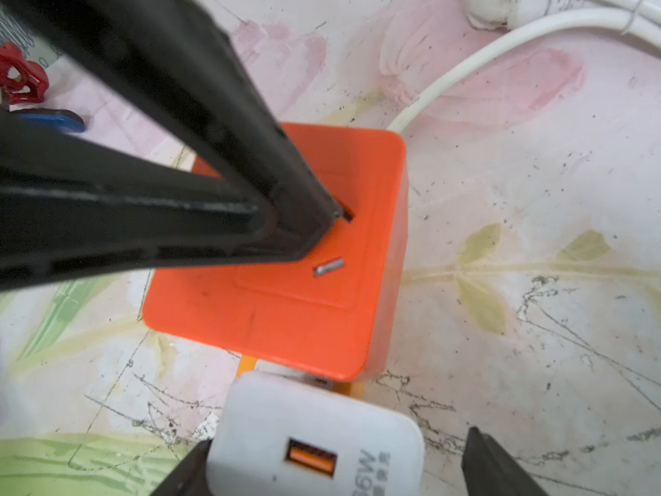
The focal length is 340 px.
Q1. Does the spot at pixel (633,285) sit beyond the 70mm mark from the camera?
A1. yes

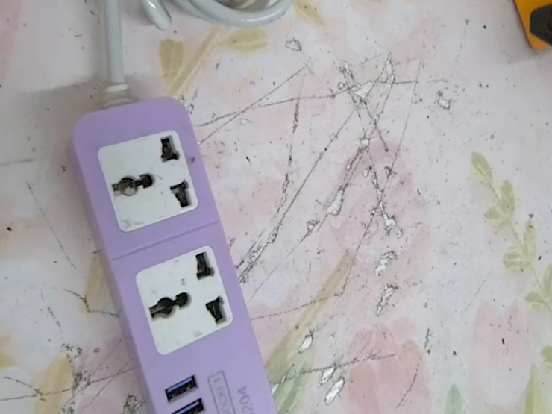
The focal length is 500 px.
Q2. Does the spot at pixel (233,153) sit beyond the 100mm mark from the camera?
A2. yes

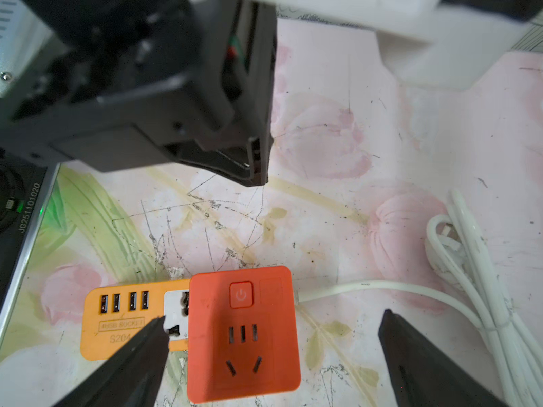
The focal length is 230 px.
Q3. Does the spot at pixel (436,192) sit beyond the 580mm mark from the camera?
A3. no

